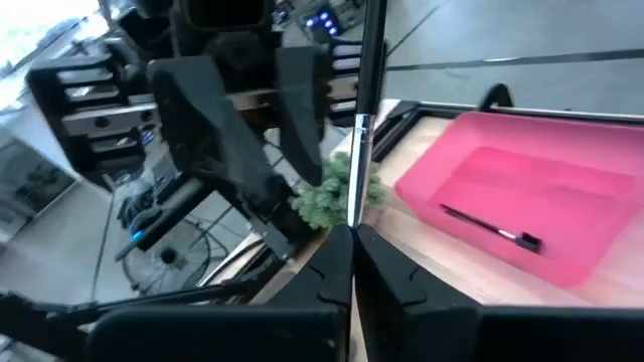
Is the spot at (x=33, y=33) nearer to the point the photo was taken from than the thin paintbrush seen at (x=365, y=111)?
No
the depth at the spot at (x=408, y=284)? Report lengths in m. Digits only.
0.067
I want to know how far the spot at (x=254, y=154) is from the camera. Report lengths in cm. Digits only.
13.0
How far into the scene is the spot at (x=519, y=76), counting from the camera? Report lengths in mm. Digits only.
2028
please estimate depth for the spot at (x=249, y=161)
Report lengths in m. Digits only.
0.128
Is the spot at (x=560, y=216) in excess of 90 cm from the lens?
No
